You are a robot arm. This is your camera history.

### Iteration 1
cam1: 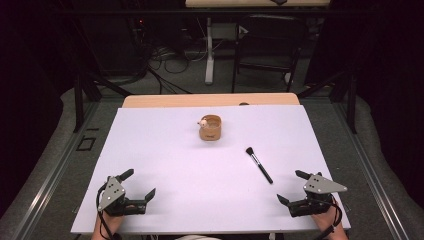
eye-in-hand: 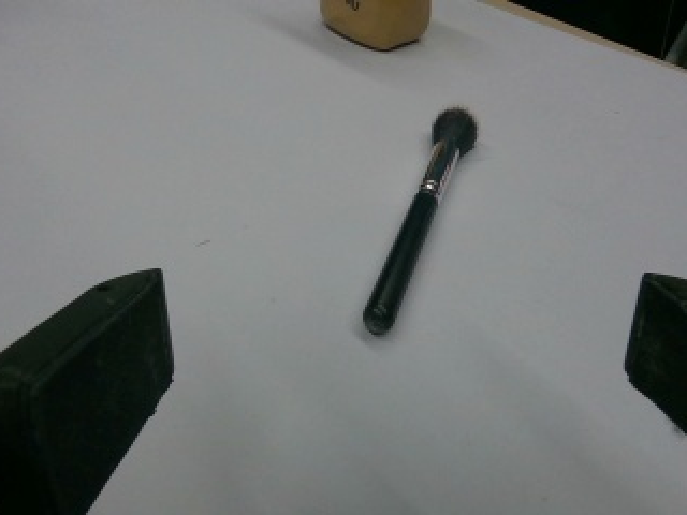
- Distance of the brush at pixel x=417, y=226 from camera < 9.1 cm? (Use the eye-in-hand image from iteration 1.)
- No.
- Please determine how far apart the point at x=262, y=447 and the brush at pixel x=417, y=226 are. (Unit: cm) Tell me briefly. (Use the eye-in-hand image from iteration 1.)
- Somewhere around 10.5 cm.

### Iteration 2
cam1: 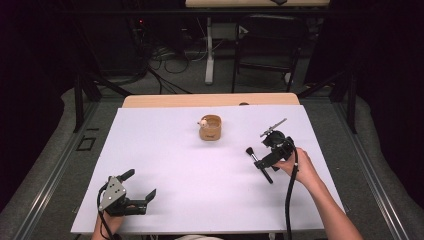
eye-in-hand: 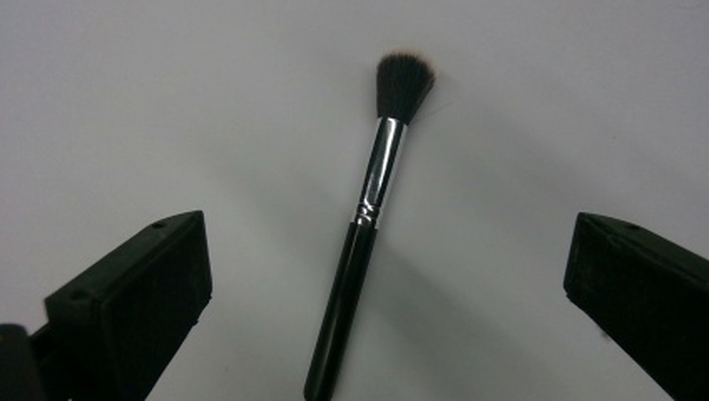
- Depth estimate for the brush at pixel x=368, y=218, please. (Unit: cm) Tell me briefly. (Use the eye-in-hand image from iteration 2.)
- Somewhere near 14.7 cm.
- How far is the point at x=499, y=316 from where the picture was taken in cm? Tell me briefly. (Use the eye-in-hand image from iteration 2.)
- Around 15.0 cm.
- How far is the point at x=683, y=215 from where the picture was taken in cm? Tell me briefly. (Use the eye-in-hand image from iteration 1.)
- Roughly 23.4 cm.
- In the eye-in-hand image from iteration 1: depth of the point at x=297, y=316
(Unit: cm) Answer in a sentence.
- It's about 17.2 cm away.
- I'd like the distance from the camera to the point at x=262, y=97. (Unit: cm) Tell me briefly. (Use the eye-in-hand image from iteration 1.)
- Looks like 28.0 cm.
